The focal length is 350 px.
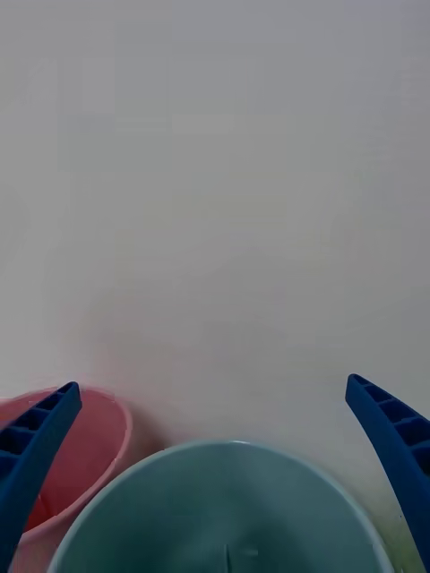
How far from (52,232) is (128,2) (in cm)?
18.8

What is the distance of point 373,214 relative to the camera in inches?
7.26

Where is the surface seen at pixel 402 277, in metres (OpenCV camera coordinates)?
(0.101, -0.006, 0.185)

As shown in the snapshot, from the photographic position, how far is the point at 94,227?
0.949ft

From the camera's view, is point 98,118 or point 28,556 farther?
point 98,118

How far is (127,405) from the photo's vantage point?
1.097 ft

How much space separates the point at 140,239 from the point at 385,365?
18.7 cm

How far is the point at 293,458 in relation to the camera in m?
0.226

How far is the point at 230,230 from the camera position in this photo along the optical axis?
227mm

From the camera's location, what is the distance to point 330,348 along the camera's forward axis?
0.709 ft

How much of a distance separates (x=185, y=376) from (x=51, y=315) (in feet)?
0.548

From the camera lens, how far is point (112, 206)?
0.893ft

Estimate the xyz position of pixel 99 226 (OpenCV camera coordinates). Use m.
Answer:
(-0.090, -0.051, 0.286)

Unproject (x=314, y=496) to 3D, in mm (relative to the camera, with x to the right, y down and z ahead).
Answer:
(63, 127, 213)

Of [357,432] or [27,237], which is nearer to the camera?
[357,432]

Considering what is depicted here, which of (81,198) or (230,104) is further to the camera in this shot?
(81,198)

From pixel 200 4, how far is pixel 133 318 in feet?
0.721

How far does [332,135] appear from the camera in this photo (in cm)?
18.4

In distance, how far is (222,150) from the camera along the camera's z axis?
0.704 ft

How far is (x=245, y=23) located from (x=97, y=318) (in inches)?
9.88

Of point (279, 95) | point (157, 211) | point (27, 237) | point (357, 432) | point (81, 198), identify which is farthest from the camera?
point (27, 237)

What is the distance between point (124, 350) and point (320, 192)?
0.707ft

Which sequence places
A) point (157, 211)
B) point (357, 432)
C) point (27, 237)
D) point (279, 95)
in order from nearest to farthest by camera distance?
point (279, 95), point (357, 432), point (157, 211), point (27, 237)
